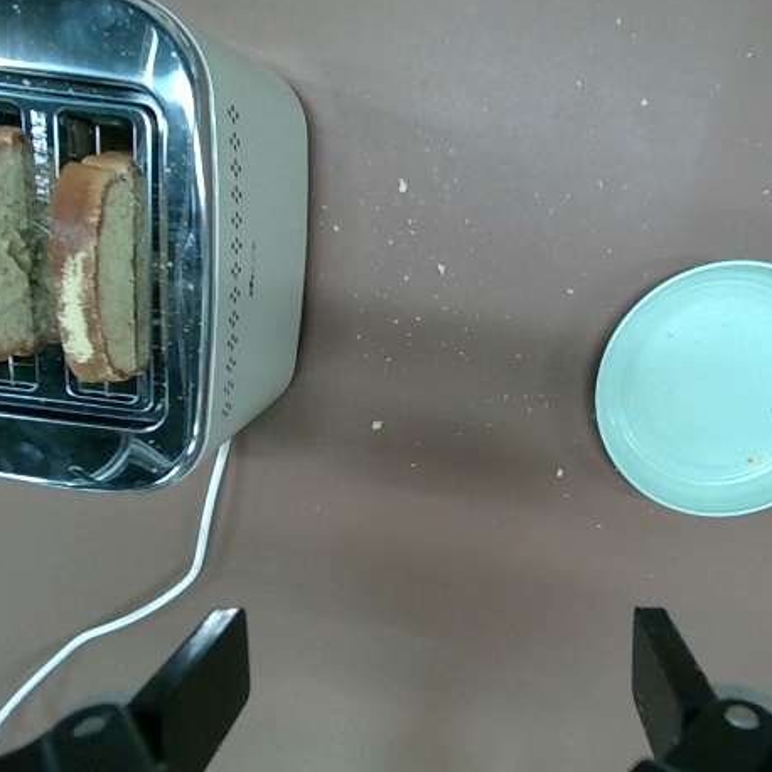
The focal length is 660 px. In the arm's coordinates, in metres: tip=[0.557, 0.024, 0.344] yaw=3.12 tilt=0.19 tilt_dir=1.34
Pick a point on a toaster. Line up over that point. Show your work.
Toaster: pixel (86, 64)
Going straight down, the gripper lands at: (488, 331)
Gap right in the picture ≈ -0.170 m
Gap up in the picture ≈ 0.161 m
Picture right, in the arm's axes = (cos(yaw), sin(yaw)) = (cos(3.12), sin(3.12)) = (-1.000, 0.022)
Picture up, in the arm's axes = (-sin(yaw), cos(yaw)) = (-0.022, -1.000)
Move = gap right · picture right + gap up · picture up = -0.170 · (-1.000, 0.022) + 0.161 · (-0.022, -1.000) = (0.166, -0.165) m
Goal = tip + move = (0.557, 0.024) + (0.166, -0.165) = (0.723, -0.141) m
Distance to move = √(0.166² + (-0.165)²) = 0.234 m
Lined up before the move (within 0.02 m)? 0.234 ≥ 0.02, so no
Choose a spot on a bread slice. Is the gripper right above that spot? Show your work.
Bread slice: pixel (98, 206)
Going straight down, the gripper lands at: (488, 331)
Gap right in the picture ≈ -0.152 m
Gap up in the picture ≈ 0.101 m
Picture right, in the arm's axes = (cos(yaw), sin(yaw)) = (cos(3.12), sin(3.12)) = (-1.000, 0.022)
Picture up, in the arm's axes = (-sin(yaw), cos(yaw)) = (-0.022, -1.000)
Move = gap right · picture right + gap up · picture up = -0.152 · (-1.000, 0.022) + 0.101 · (-0.022, -1.000) = (0.150, -0.104) m
Goal = tip + move = (0.557, 0.024) + (0.150, -0.104) = (0.707, -0.080) m
Distance to move = √(0.150² + (-0.104)²) = 0.183 m
Lined up (within 0.02 m)? 0.183 ≥ 0.02, so no
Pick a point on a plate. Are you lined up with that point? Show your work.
Plate: pixel (732, 385)
Going straight down, the gripper lands at: (488, 331)
Gap right in the picture ≈ 0.187 m
Gap up in the picture ≈ -0.044 m
Picture right, in the arm's axes = (cos(yaw), sin(yaw)) = (cos(3.12), sin(3.12)) = (-1.000, 0.022)
Picture up, in the arm's axes = (-sin(yaw), cos(yaw)) = (-0.022, -1.000)
Move = gap right · picture right + gap up · picture up = 0.187 · (-1.000, 0.022) + (-0.044) · (-0.022, -1.000) = (-0.186, 0.048) m
Goal = tip + move = (0.557, 0.024) + (-0.186, 0.048) = (0.371, 0.072) m
Distance to move = √((-0.186)² + 0.048²) = 0.192 m
Lined up (within 0.02 m)? 0.192 ≥ 0.02, so no
